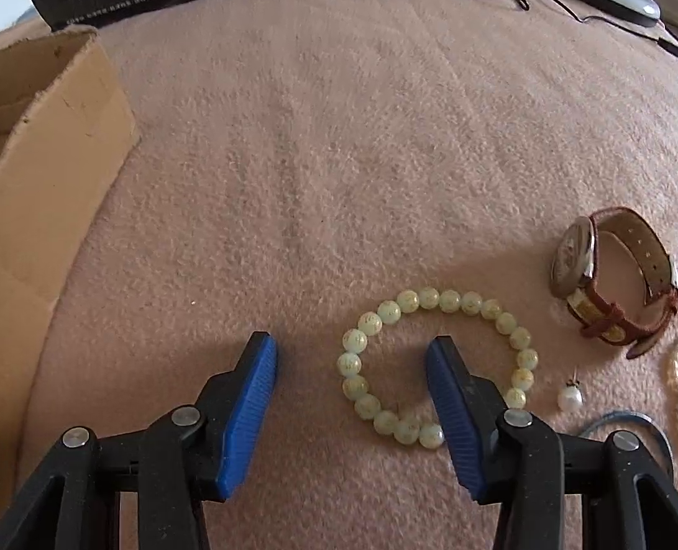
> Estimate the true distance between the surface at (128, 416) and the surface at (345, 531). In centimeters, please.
7.8 cm
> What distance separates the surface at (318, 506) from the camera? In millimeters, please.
98 mm
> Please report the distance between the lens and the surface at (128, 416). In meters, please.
0.108 m
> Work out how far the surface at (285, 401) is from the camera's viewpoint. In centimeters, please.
11.3 cm
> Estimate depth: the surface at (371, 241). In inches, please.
5.4 in
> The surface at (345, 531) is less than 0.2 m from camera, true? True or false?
true
